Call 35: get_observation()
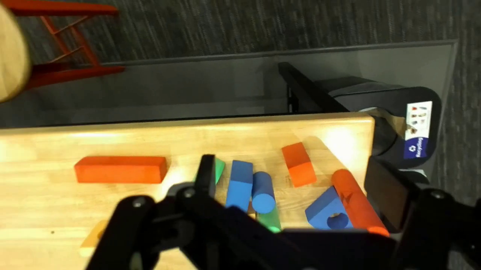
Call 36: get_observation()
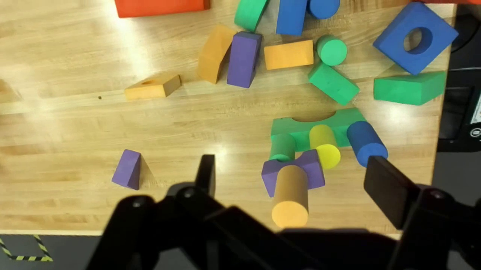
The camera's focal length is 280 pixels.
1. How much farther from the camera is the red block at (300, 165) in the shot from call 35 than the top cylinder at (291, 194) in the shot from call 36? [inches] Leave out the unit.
5
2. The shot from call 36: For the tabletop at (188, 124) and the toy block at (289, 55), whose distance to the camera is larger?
tabletop
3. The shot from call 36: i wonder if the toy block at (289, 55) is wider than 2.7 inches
nope
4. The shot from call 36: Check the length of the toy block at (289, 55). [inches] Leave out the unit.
3
